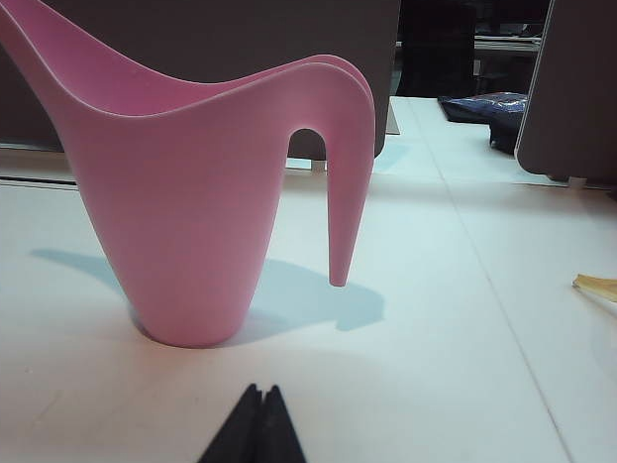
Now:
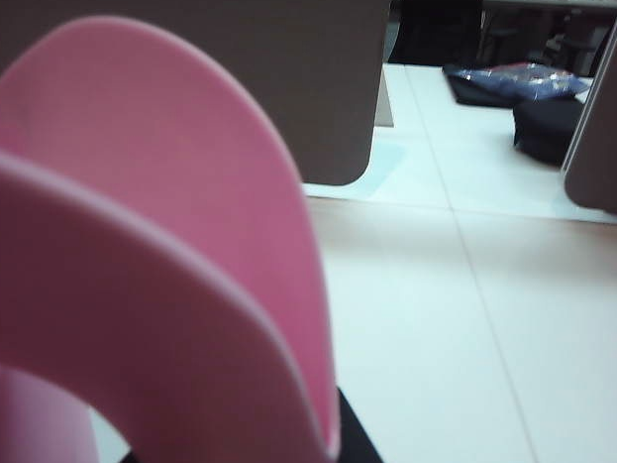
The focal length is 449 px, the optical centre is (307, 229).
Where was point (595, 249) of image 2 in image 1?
[539, 197]
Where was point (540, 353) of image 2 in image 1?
[494, 239]
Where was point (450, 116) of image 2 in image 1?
[442, 128]
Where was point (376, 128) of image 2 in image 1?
[387, 134]
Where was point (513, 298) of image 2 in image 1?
[480, 218]
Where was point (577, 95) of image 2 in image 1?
hidden
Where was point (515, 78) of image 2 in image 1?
[493, 102]
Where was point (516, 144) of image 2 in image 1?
[491, 143]
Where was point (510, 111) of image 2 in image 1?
[488, 125]
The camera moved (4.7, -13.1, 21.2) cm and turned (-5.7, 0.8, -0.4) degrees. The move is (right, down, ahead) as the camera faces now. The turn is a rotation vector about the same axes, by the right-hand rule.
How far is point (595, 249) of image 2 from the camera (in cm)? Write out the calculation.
Same point in image 1: (539, 197)
Lens distortion: small
Corrected for the turn = (539, 197) rotated by (5.7, -0.8, 0.4) degrees = (534, 154)
Disparity in y = 154 - 249 = -95 px
Pixels from centre = 154 - 229 = -75 px
Depth = (focal length · move down - pixels from centre · move ahead) / disparity = (449 · (-13.1) - (-75) · 21.2) / (-95) = (-5881.9 - (-1590)) / (-95) = -4291.9 / (-95) = 45.2 cm
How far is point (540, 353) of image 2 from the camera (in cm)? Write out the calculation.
Same point in image 1: (494, 239)
Lens distortion: small
Corrected for the turn = (494, 239) rotated by (5.7, -0.8, 0.4) degrees = (487, 196)
Disparity in y = 196 - 353 = -157 px
Pixels from centre = 196 - 229 = -33 px
Depth = (focal length · move down - pixels from centre · move ahead) / disparity = (449 · (-13.1) - (-33) · 21.2) / (-157) = (-5881.9 - (-699.6)) / (-157) = -5182.3 / (-157) = 33.0 cm
